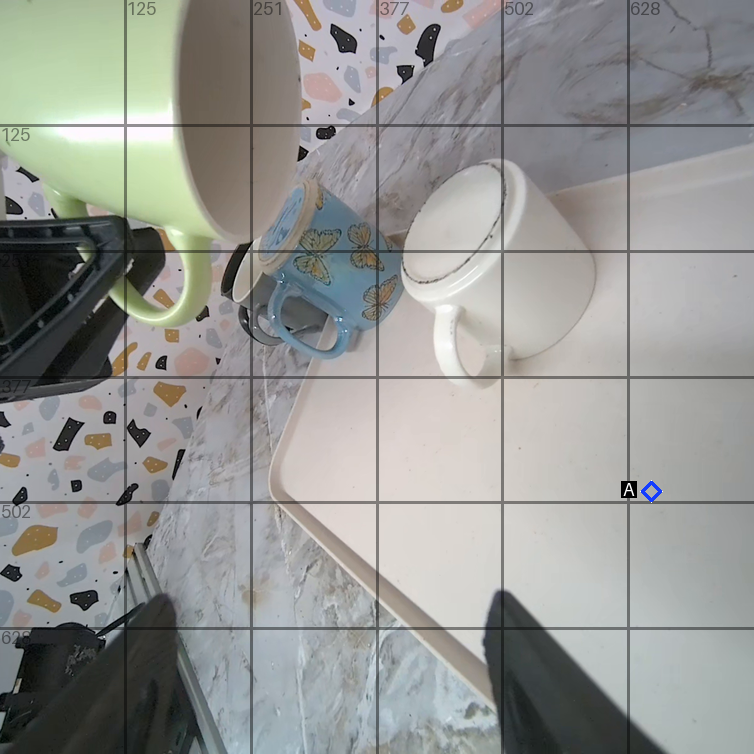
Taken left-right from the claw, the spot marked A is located 14 cm to the right.
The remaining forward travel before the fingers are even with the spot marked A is 8 cm.
